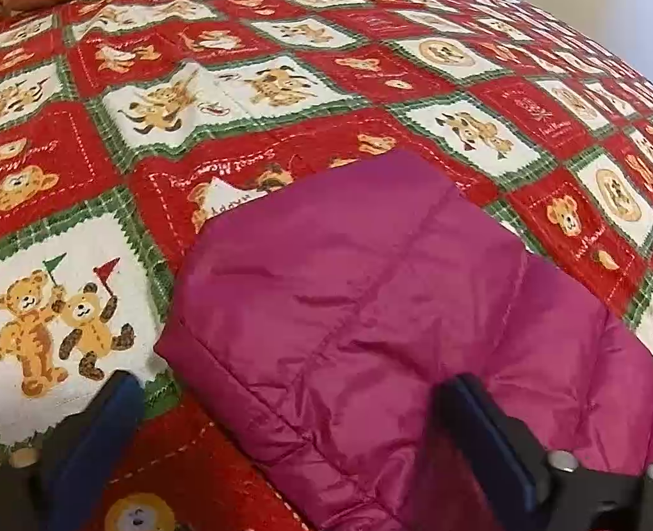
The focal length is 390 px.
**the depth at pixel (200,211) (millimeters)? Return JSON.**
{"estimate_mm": 136}

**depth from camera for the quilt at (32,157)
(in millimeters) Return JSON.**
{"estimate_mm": 141}

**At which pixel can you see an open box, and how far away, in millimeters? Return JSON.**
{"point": null, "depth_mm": null}

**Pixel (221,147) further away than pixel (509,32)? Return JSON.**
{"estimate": false}

